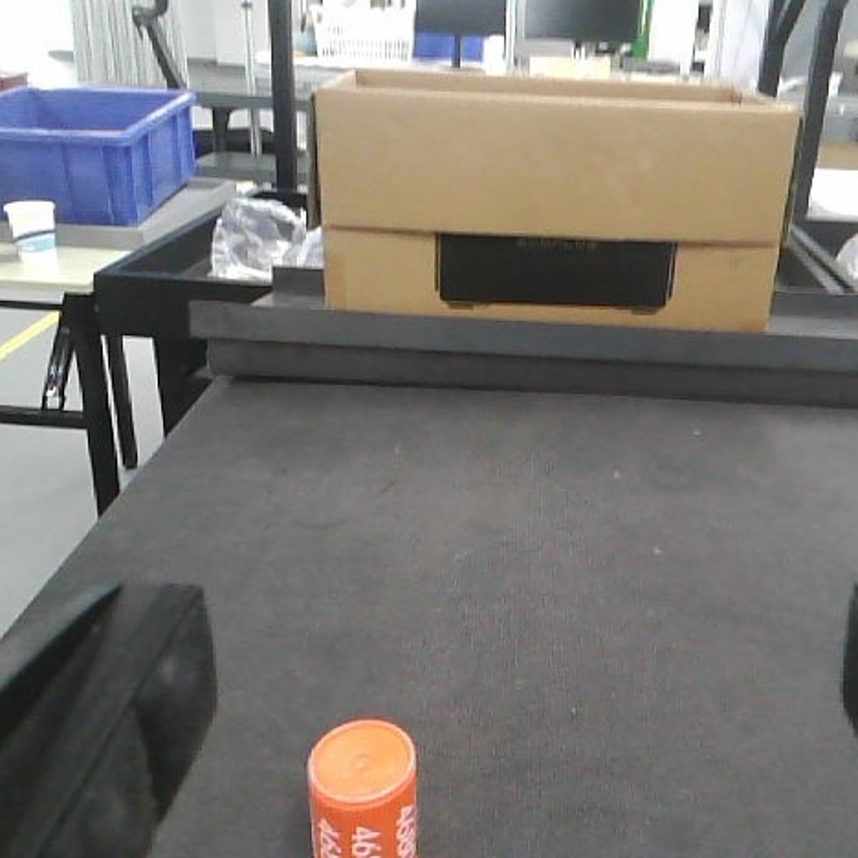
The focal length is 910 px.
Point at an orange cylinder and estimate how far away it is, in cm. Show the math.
Position in the image: (362, 798)
Endpoints: (308, 788), (417, 788)
Span in the image = 417 - 308 = 109 px
True span ~ 4.6 cm
Distance from the camera = focal length * true span / span in the image = 910 * 4.6 / 109 = 38.4 cm
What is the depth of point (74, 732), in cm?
8.2
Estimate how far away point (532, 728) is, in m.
0.505
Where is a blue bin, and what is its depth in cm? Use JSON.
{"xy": [76, 145], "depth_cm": 153.2}
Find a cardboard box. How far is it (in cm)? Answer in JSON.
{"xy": [552, 197], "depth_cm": 92.7}
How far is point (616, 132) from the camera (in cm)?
90.1
